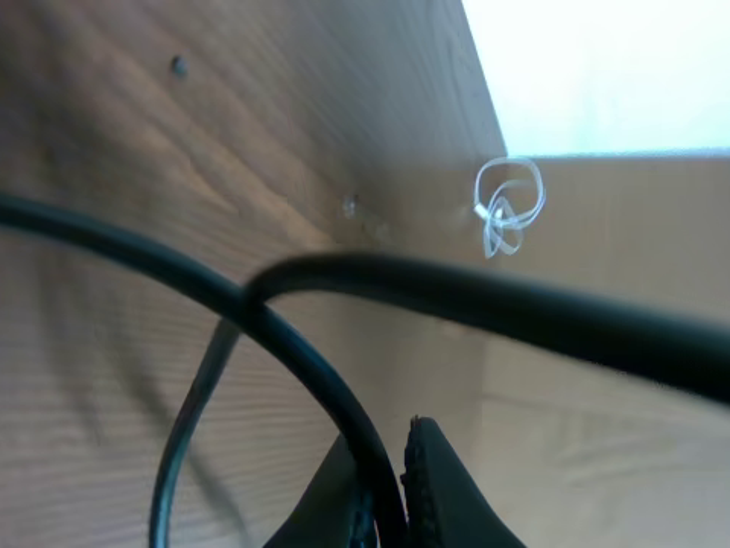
<question>Pixel (569, 274) is less than 200 centimetres from camera, true? Yes or no?</question>
<answer>Yes.</answer>
<question>Pixel (352, 471) is less than 10 centimetres from camera, true? Yes or no?</question>
<answer>Yes.</answer>
<question>Pixel (688, 506) is less than 40 centimetres from camera, true? Yes or no?</question>
<answer>No.</answer>
<question>Pixel (414, 434) is less than 4 centimetres from camera, true? Yes or no?</question>
<answer>No.</answer>
<question>Pixel (676, 484) is less than 100 centimetres from camera, true? Yes or no?</question>
<answer>Yes.</answer>
